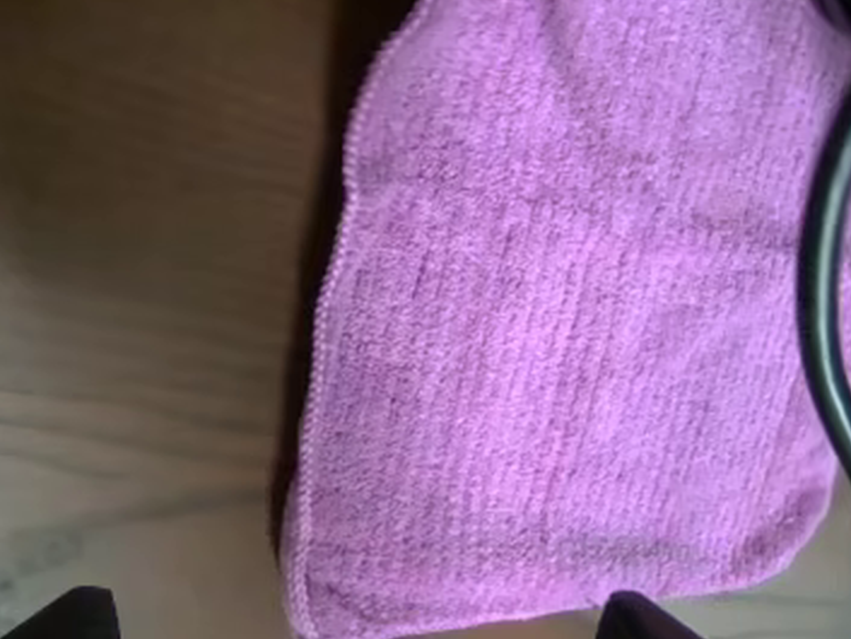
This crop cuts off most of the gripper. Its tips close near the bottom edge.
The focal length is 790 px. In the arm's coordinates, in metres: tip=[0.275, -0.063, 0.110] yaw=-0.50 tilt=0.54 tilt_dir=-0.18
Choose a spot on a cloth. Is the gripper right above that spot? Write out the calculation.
Cloth: at (565, 449)
Where the gripper would land: (106, 360)
Gap right in the image ≈ 0.155 m
Gap up in the image ≈ -0.053 m
Image right, in the arm's axes = (cos(yaw), sin(yaw)) = (cos(-0.50), sin(-0.50)) = (0.878, -0.479)
Image up, in the arm's axes = (-sin(yaw), cos(yaw)) = (0.479, 0.878)
Move = gap right × image right + gap up × image up = 0.155 × (0.878, -0.479) + (-0.053) × (0.479, 0.878) = (0.111, -0.121) m
Target = tip + move = (0.275, -0.063) + (0.111, -0.121) = (0.386, -0.184) m
Length of the move = √(0.111² + (-0.121)²) = 0.164 m
Lined up (within 0.02 m)? 0.164 ≥ 0.02, so no
